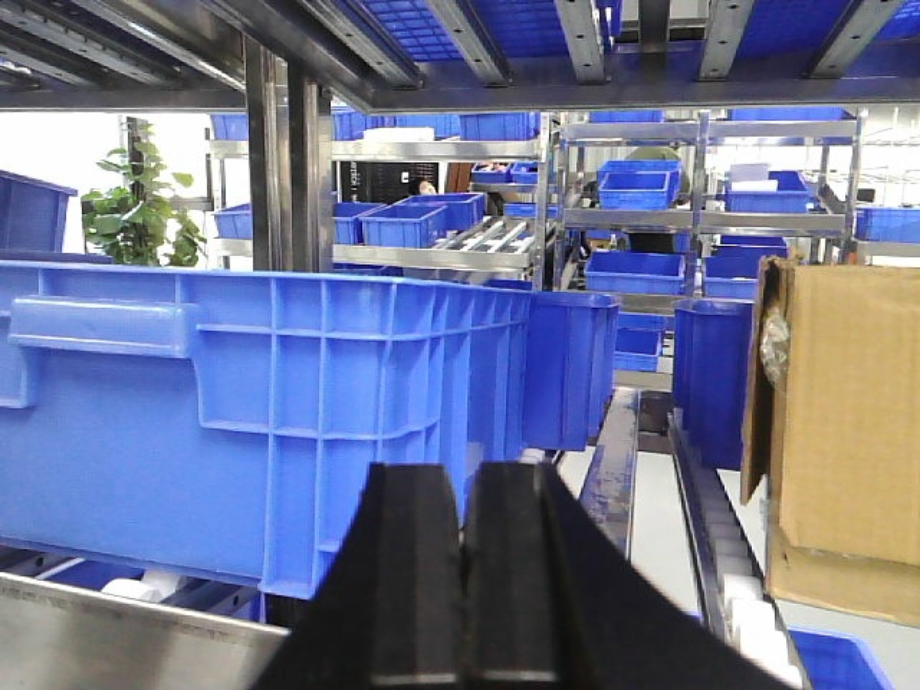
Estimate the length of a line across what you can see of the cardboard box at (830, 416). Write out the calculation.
Actual size ≈ 18.9 cm
Edges: (830, 266), (830, 607)
Apparent size = 607 − 266 = 341 px
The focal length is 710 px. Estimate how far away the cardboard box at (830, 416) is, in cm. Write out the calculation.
Distance from the camera = focal length × actual size / apparent size = 710 × 18.9 / 341 = 39.4 cm
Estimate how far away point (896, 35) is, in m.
0.956
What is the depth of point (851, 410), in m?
0.390
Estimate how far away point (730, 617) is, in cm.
41.0
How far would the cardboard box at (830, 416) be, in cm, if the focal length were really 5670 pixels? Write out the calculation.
Distance from the camera = focal length × actual size / apparent size = 5670 × 18.9 / 341 = 314.3 cm
